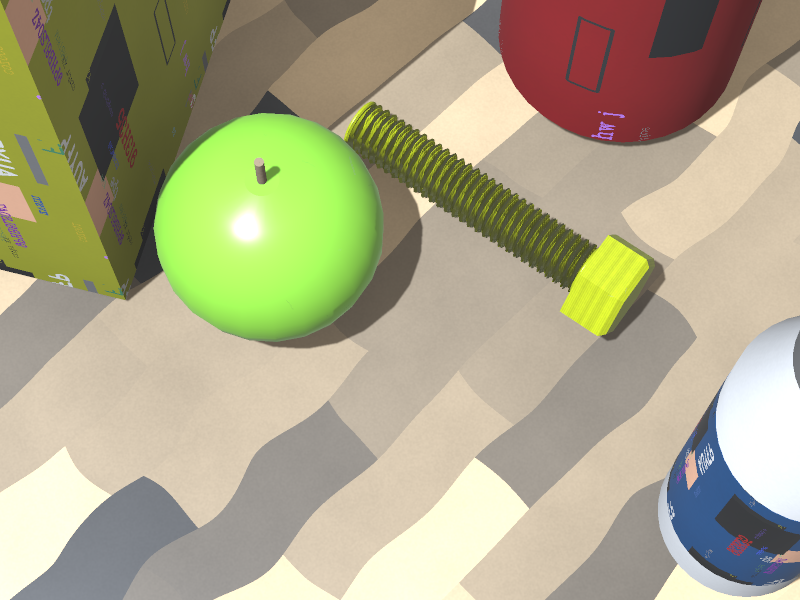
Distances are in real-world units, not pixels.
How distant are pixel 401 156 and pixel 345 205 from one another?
4.8 centimetres

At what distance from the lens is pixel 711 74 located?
16.91 inches

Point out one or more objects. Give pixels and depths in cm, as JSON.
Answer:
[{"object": "bolt", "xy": [507, 220], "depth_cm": 42.8}]

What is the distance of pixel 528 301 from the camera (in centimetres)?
44.0

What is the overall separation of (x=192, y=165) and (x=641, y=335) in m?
0.135

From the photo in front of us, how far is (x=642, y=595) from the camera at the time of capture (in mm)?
409

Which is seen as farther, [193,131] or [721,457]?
[193,131]

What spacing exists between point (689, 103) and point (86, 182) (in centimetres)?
17.3

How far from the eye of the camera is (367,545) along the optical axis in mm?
413

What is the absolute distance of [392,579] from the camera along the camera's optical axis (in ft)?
1.344

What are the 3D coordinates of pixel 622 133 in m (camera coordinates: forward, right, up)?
(0.448, 0.065, 0.048)

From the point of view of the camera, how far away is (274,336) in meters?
0.407

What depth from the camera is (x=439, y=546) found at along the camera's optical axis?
1.355 feet

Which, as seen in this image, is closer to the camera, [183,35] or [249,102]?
[183,35]

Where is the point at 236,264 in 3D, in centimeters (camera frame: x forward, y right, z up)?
(38.9, -4.1, 0.9)

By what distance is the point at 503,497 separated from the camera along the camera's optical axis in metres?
0.418

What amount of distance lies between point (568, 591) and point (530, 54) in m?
0.149

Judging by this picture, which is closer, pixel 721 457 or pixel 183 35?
pixel 721 457
